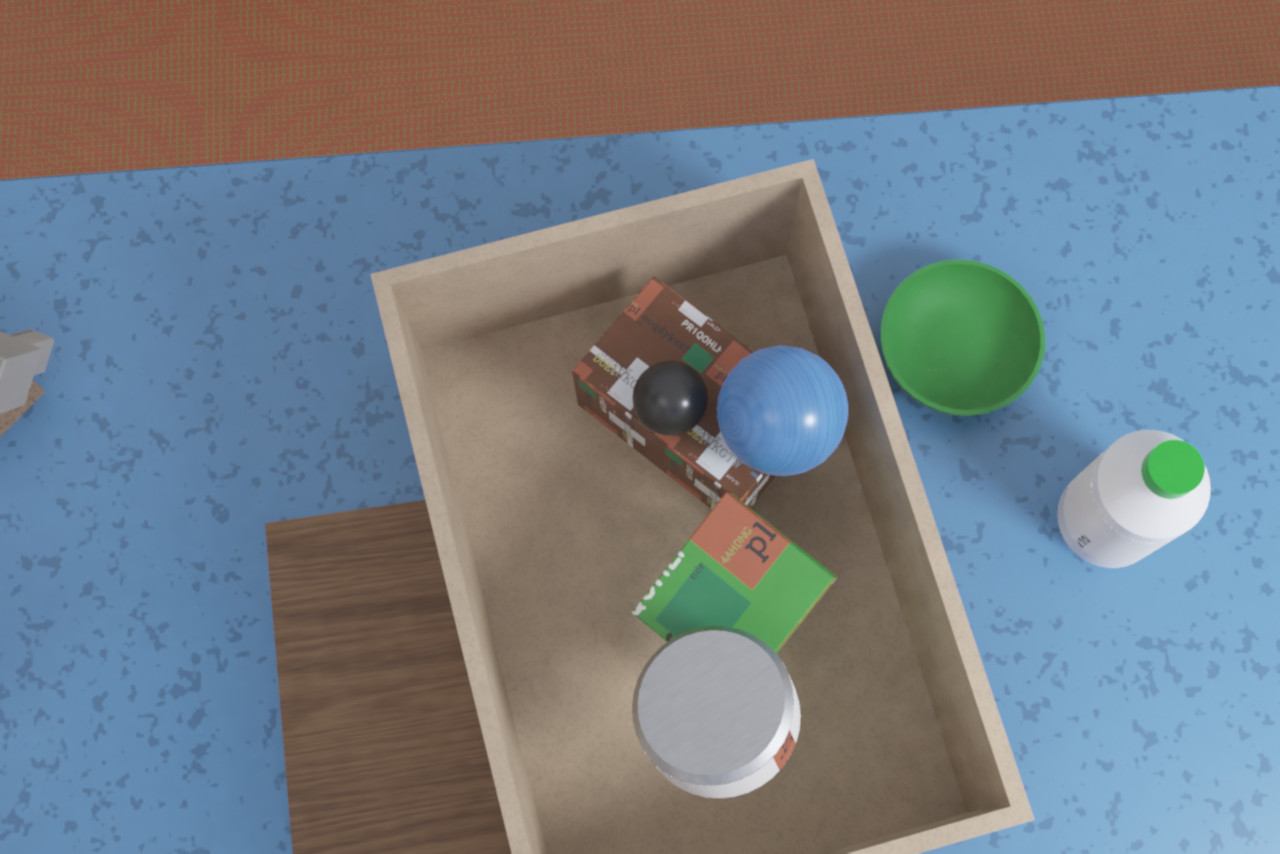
1. Let's figure out how wide the ball at (782,410) is.
A. 0.134 m
B. 0.070 m
B
2. How much jaw opening does the can require?
A. 0.040 m
B. 0.174 m
C. 0.083 m
C
3. Which sits in front relative to the camera, the can or the bowl?
A. the bowl
B. the can
B
